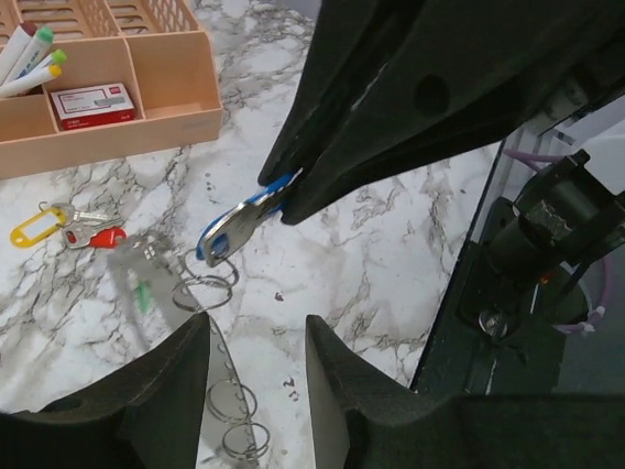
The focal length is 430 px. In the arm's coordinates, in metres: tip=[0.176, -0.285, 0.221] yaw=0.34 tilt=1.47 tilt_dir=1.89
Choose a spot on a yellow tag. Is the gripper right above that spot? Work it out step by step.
Yellow tag: at (46, 222)
Where the gripper would land: (206, 448)
Error right in the picture ~ -0.157 m
Error up in the picture ~ 0.177 m
Picture right, in the arm's axes = (cos(yaw), sin(yaw)) = (cos(0.34), sin(0.34)) = (0.943, 0.333)
Picture up, in the arm's axes = (-sin(yaw), cos(yaw)) = (-0.333, 0.943)
Move = error right * picture right + error up * picture up = -0.157 * (0.943, 0.333) + 0.177 * (-0.333, 0.943) = (-0.207, 0.115) m
Goal = tip + move = (0.176, -0.285) + (-0.207, 0.115) = (-0.031, -0.170) m
Length of the move = sqrt((-0.207)**2 + 0.115**2) = 0.237 m
Lined up (within 0.02 m)? 0.237 >= 0.02, so no
